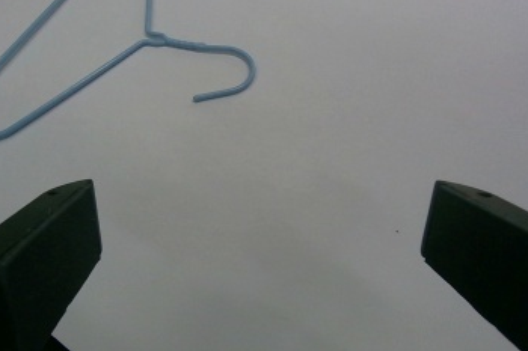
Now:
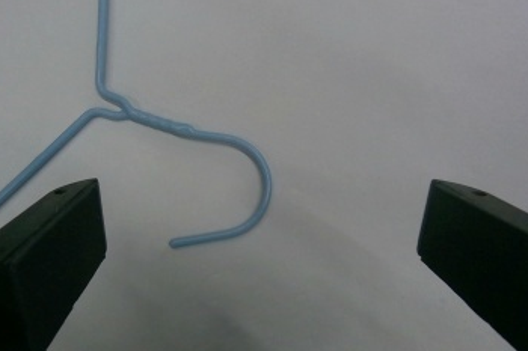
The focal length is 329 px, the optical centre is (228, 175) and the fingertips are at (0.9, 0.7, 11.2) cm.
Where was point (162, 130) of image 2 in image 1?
[186, 49]
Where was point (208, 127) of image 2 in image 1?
[216, 42]
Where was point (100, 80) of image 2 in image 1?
[147, 24]
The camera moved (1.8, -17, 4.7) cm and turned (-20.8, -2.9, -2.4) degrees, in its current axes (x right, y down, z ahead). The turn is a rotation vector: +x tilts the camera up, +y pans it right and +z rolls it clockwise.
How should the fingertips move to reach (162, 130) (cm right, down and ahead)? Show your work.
Same point in image 1: (186, 49)
Lens distortion: small
Corrected for the turn = (186, 49) rotated by (20.8, 2.9, 2.4) degrees = (204, -119)
Disparity in y = -119 - 130 = -249 px
Pixels from centre = -119 - 175 = -294 px
Depth = (focal length * move down - pixels from centre * move ahead) / disparity = (329 * (-17) - (-294) * 4.7) / (-249) = (-5593 - (-1381.8)) / (-249) = -4211.2 / (-249) = 16.9 cm
Right of the camera = (x - centre x) * depth / focal length = (162 - 228) * 16.9 / 329 = -3.4 cm
Down from the camera = (y - centre y) * depth / focal length = (130 - 175) * 16.9 / 329 = -2.3 cm
Offset = (right, down, depth) - fingertips = (-3.4, -2.3, 16.9) - (0.9, 0.7, 11.2) = (-4.3, -3.0, 5.7) cm
If I closed now, would that point be between the fingertips? no
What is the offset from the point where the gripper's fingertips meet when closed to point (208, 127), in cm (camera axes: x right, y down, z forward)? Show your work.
Same point in image 1: (216, 42)
Lens distortion: small
Corrected for the turn = (216, 42) rotated by (20.8, 2.9, 2.4) degrees = (242, -130)
Disparity in y = -130 - 127 = -257 px
Pixels from centre = -130 - 175 = -305 px
Depth = (focal length * move down - pixels from centre * move ahead) / disparity = (329 * (-17) - (-305) * 4.7) / (-257) = (-5593 - (-1433.5)) / (-257) = -4159.5 / (-257) = 16.2 cm
Right of the camera = (x - centre x) * depth / focal length = (208 - 228) * 16.2 / 329 = -1.0 cm
Down from the camera = (y - centre y) * depth / focal length = (127 - 175) * 16.2 / 329 = -2.4 cm
Offset = (right, down, depth) - fingertips = (-1.0, -2.4, 16.2) - (0.9, 0.7, 11.2) = (-1.9, -3.1, 5.0) cm
If I closed now, would that point be between the fingertips? no
